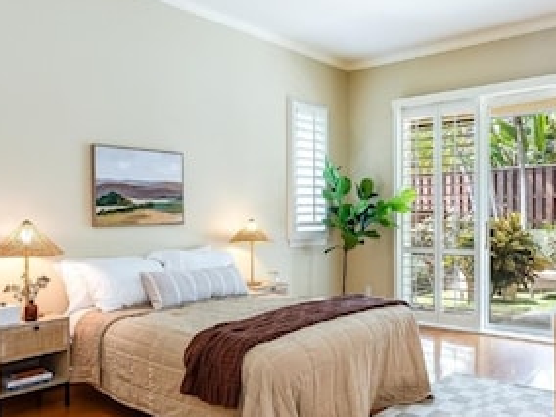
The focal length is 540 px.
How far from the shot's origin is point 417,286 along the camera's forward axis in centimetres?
590

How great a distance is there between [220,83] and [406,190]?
2213 mm

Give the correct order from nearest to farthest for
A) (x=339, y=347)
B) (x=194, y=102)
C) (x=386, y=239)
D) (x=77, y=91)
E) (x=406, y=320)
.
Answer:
1. (x=339, y=347)
2. (x=406, y=320)
3. (x=77, y=91)
4. (x=194, y=102)
5. (x=386, y=239)

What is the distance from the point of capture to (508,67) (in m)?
5.11

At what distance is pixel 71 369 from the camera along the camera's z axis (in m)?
3.71

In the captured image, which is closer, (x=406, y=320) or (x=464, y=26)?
(x=406, y=320)

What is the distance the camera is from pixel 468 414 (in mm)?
3181

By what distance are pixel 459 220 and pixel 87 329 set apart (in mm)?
3715

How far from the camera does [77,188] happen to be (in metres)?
4.22

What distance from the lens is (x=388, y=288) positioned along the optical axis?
612cm

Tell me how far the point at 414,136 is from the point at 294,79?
1462mm

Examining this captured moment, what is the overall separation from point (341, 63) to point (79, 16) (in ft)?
10.5

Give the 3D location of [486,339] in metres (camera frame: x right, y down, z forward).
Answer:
(2.03, 1.27, 5.00)

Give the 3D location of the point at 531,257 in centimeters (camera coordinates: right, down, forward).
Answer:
(303, 58, 609)

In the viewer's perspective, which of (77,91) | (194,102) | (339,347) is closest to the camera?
(339,347)

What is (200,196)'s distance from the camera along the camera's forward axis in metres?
5.02

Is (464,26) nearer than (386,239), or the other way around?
(464,26)

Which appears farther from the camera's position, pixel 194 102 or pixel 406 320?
pixel 194 102

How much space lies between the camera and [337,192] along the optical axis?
6.01 metres

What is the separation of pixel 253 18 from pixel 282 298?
274cm

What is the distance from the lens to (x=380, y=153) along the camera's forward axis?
20.4ft

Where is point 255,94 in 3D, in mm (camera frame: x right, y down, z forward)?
(-188, -1135, 5497)

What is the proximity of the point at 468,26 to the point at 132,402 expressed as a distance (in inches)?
172
